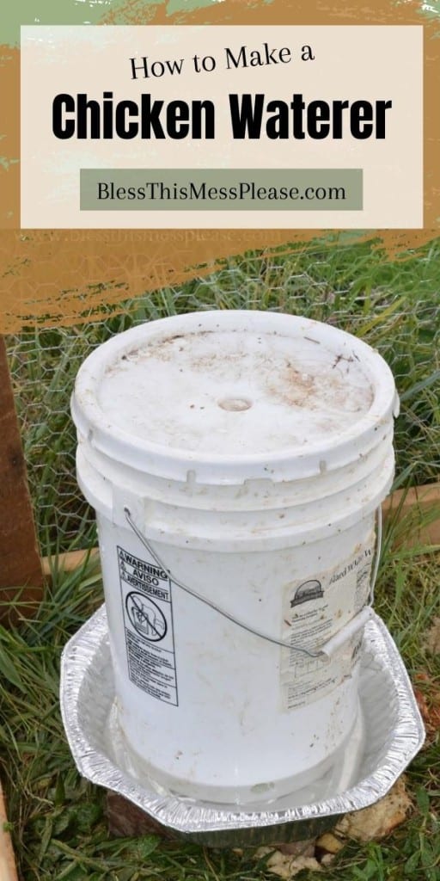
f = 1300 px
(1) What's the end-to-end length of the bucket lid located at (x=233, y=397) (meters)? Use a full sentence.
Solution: The true length of the bucket lid located at (x=233, y=397), not its pixel size, is 0.32 m.
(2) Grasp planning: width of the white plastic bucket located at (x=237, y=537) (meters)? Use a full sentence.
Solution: The white plastic bucket located at (x=237, y=537) has a width of 0.26 m.
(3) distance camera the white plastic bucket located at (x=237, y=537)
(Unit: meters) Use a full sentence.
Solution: Relative to the camera, the white plastic bucket located at (x=237, y=537) sits at a depth of 1.17 m.
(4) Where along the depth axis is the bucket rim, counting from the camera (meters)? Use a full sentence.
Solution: The bucket rim lies at roughly 1.14 m from the camera.
